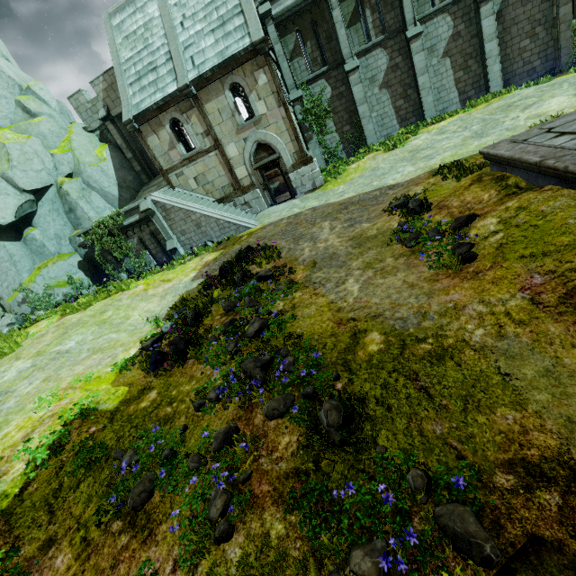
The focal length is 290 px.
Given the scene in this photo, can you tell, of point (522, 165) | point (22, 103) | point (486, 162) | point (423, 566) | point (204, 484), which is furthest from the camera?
point (22, 103)

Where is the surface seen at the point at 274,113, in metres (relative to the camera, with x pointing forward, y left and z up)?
(15.56, 0.71, 9.41)

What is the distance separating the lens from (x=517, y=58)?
55.3ft

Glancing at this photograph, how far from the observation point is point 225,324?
7.49 metres

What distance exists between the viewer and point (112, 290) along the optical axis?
13.6 meters

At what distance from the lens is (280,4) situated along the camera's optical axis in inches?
659

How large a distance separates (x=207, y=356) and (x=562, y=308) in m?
6.42

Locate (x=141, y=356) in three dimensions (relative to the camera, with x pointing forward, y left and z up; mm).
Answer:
(8383, 4257, -2004)

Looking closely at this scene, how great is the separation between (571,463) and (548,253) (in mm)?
3281

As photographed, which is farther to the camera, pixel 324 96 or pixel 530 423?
pixel 324 96

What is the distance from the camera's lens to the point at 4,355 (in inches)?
429

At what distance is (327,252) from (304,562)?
7.44 m

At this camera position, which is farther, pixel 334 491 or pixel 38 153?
pixel 38 153

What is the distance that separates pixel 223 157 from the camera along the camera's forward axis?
16797mm

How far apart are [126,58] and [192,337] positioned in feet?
59.7

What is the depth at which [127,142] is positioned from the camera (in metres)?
21.2

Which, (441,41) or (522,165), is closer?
(522,165)

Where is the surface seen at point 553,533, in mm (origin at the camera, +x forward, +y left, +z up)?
(2430, -2236, -2069)

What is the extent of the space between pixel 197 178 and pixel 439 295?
16329mm

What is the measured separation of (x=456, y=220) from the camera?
22.0 feet

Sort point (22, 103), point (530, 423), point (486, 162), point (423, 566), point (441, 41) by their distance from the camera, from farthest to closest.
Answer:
point (22, 103)
point (441, 41)
point (486, 162)
point (530, 423)
point (423, 566)

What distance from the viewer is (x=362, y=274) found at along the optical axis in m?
7.18

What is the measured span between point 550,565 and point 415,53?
22294 millimetres
